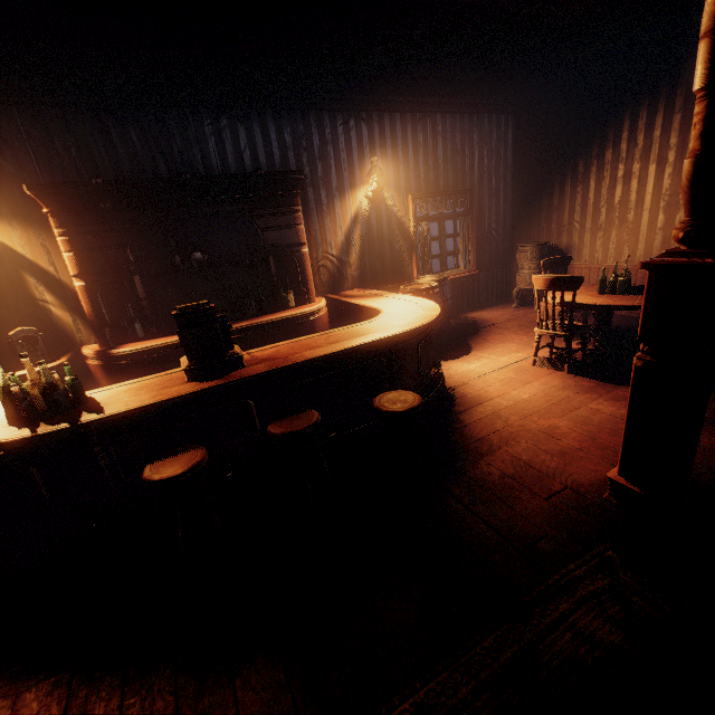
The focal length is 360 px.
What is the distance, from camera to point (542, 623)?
1806mm

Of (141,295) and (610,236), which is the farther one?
(610,236)

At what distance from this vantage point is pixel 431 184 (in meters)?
6.70

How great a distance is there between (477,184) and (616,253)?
2.83 m

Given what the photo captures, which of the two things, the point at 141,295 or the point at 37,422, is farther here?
the point at 141,295

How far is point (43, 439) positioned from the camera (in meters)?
2.55

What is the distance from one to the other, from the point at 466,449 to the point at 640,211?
5366mm

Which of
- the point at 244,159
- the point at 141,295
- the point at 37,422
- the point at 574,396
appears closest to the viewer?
the point at 37,422

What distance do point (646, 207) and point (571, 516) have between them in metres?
5.66

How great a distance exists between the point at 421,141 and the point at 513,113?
2.27m

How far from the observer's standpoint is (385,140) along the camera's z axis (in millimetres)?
6066

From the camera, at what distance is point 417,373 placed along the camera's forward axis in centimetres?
401

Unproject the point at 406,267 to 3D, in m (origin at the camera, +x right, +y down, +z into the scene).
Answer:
(0.94, -1.73, 6.88)

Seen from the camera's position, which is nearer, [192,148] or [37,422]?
[37,422]

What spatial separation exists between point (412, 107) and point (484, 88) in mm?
1254

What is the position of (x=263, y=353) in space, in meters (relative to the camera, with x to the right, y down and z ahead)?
(-0.93, -0.04, 3.51)

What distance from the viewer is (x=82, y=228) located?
4.19 m

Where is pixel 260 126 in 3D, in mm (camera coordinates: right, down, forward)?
(-1391, -3320, 5145)

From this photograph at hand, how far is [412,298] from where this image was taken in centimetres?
503

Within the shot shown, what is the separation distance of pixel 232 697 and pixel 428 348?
10.9 feet

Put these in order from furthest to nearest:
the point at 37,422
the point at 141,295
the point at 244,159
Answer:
1. the point at 244,159
2. the point at 141,295
3. the point at 37,422

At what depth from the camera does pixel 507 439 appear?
11.0 feet

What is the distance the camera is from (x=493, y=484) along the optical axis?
282 centimetres
